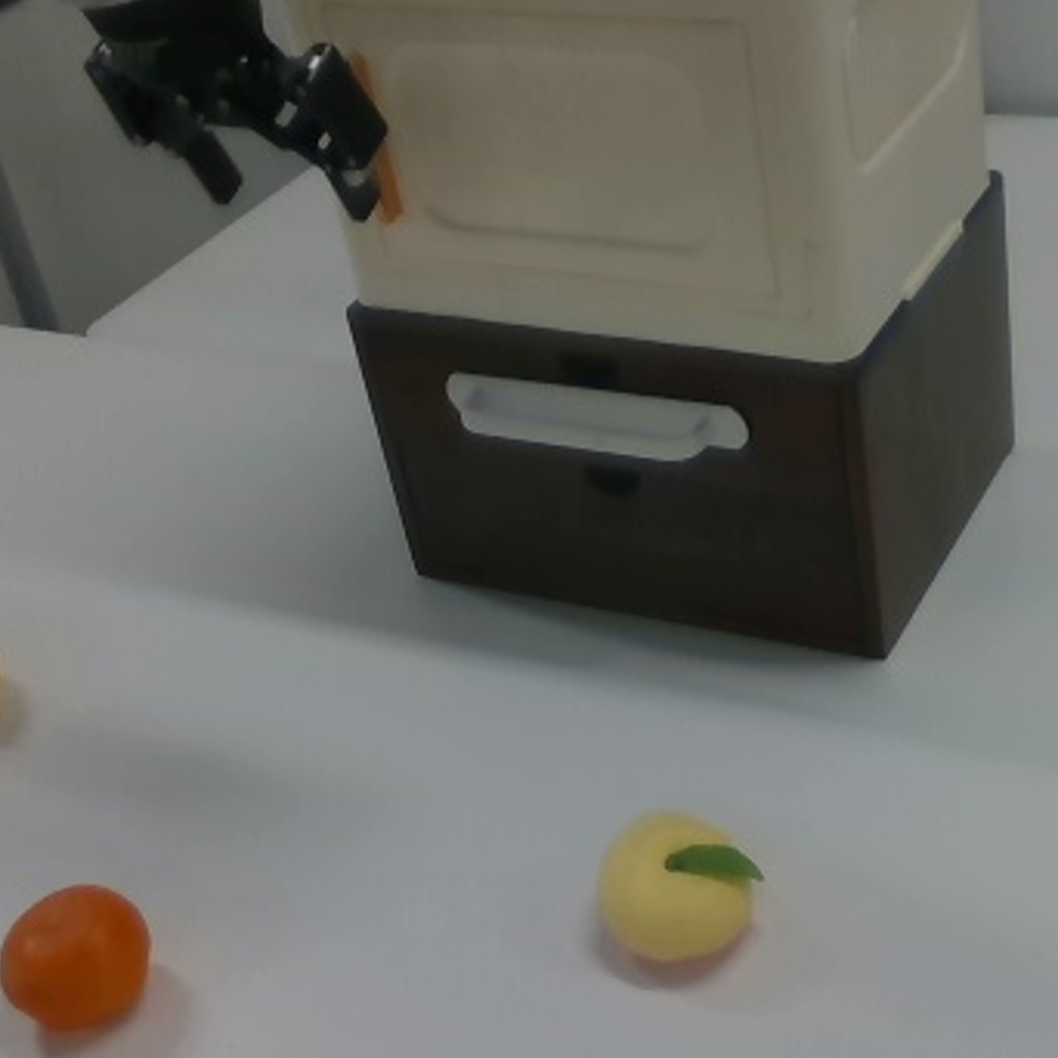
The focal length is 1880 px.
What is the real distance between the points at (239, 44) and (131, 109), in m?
0.107
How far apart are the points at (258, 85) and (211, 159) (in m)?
0.105
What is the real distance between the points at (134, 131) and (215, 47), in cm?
12.3
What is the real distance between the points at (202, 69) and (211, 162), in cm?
12.2
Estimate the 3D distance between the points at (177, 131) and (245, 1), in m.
0.098
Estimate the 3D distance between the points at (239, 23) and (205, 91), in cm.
5.5
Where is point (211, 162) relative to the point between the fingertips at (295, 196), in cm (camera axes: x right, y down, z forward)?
-4.4, -1.8, -0.1
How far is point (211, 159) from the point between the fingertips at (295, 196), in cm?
4.9
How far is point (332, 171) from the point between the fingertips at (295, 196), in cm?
6.4
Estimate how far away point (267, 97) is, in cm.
91.8
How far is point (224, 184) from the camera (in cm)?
101.6
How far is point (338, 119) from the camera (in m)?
0.913
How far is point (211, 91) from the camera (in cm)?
92.9
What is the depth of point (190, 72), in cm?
88.7
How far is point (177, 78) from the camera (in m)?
0.889
